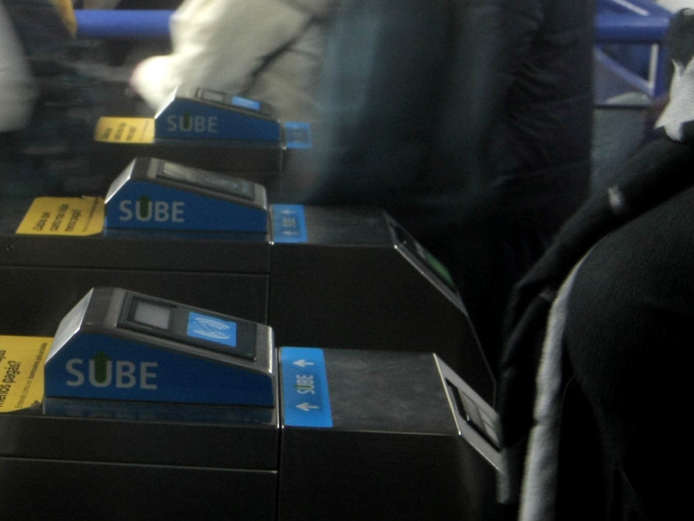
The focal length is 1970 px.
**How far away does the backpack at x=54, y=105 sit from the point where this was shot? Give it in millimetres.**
approx. 3190 millimetres

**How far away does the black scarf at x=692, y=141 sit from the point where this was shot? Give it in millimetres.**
approx. 1792 millimetres

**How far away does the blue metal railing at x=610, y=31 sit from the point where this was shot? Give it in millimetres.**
approx. 4398 millimetres

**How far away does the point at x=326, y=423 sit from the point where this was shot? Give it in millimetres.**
approx. 2234 millimetres

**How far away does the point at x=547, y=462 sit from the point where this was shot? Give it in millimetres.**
approx. 1963 millimetres

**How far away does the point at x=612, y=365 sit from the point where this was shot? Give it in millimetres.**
approx. 1817 millimetres

